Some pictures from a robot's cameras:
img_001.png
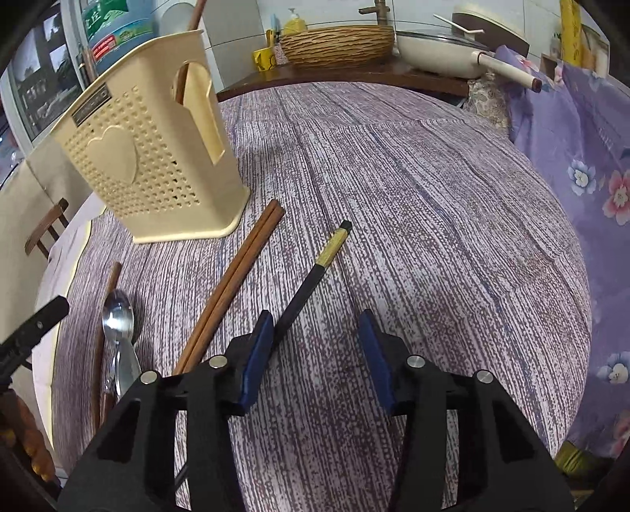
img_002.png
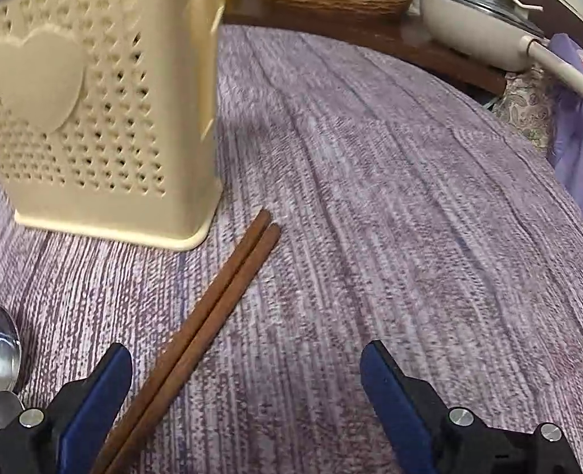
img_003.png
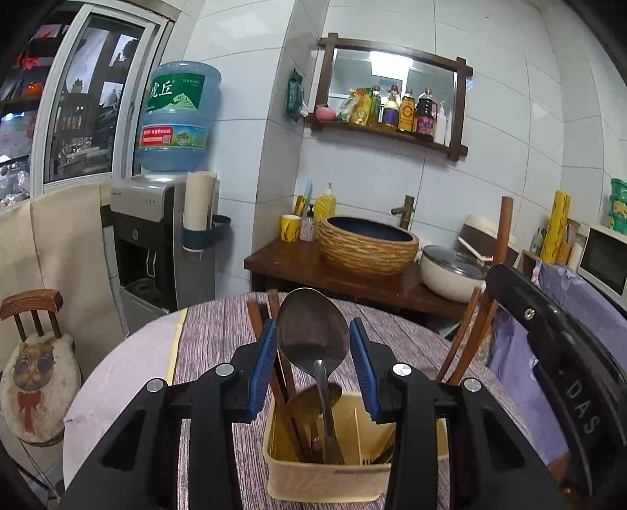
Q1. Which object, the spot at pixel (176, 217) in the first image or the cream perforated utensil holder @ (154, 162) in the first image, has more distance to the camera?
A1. the spot at pixel (176, 217) in the first image

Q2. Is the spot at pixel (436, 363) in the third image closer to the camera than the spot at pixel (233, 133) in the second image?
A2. no

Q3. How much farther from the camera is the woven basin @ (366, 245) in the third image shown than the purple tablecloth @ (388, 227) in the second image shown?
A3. 50.9 cm

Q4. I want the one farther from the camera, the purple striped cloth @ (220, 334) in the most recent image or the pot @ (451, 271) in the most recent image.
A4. the pot

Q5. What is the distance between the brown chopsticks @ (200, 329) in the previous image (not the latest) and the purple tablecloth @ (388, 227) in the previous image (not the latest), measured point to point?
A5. 12.3 cm

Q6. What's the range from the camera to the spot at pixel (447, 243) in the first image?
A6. 14.6 cm

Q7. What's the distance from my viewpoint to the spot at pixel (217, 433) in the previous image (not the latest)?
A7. 11.5 cm

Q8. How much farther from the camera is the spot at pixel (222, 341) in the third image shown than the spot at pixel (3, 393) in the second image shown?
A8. 31.2 cm

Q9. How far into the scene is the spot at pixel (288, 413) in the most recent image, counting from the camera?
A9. 15.2 cm

